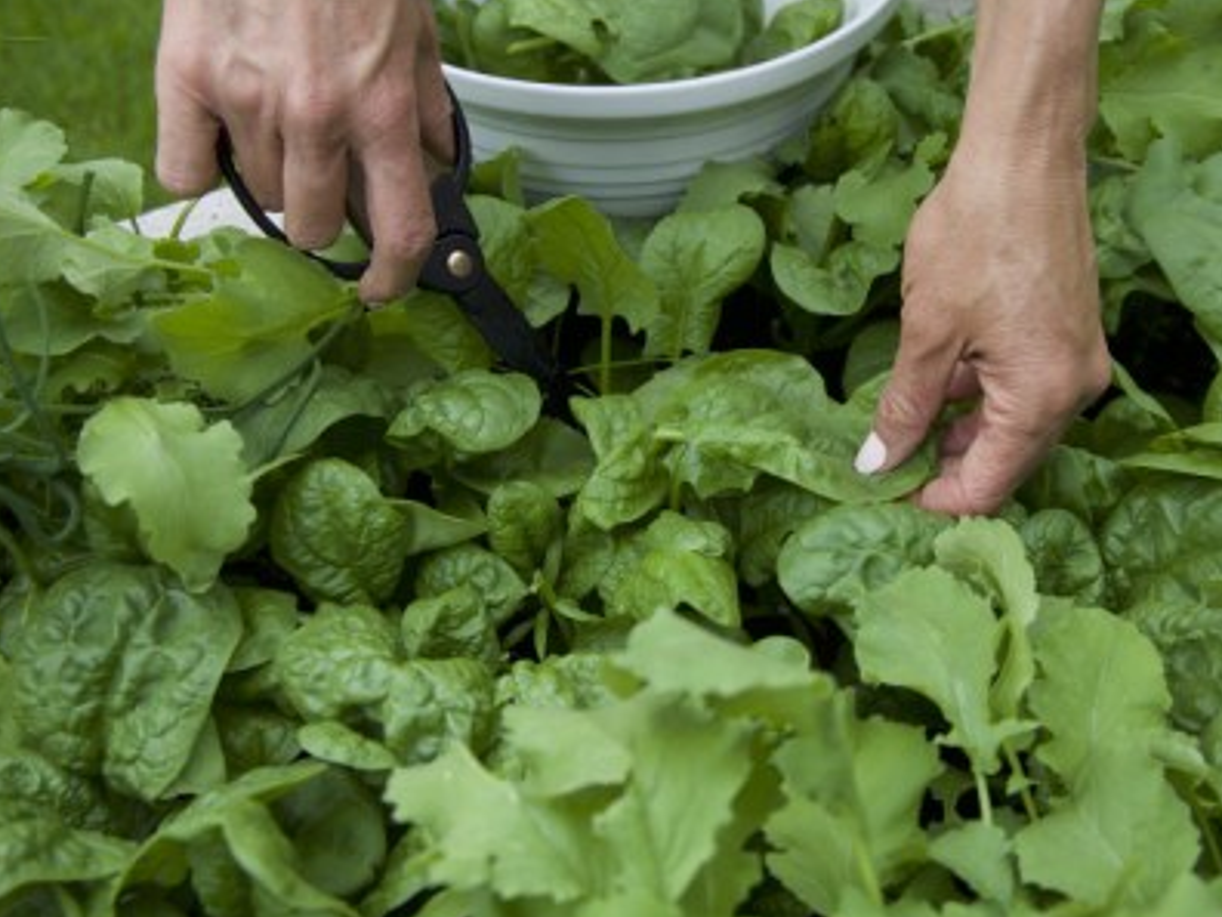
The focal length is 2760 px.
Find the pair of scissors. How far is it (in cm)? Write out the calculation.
Pixel: (439, 263)
Opposite edges: (220, 128), (560, 365)
Size in the image = sqrt((560 - 220)**2 + (365 - 128)**2) = 414 px
True size ~ 16.7 cm
Depth = focal length * true size / size in the image = 2760 * 16.7 / 414 = 111.3 cm
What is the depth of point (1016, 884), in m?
0.958
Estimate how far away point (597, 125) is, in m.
1.211
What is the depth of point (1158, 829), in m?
0.933
